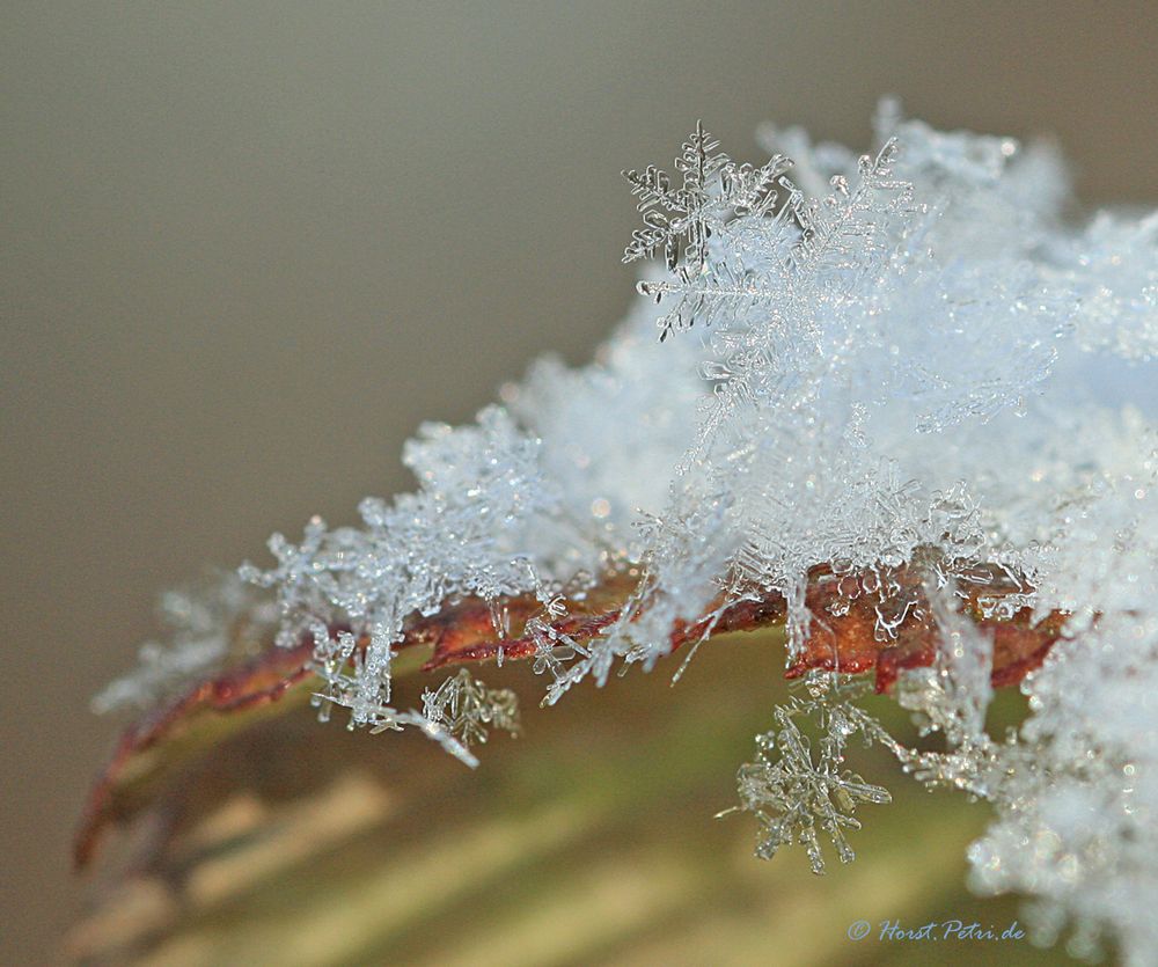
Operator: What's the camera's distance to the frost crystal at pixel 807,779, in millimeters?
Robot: 26
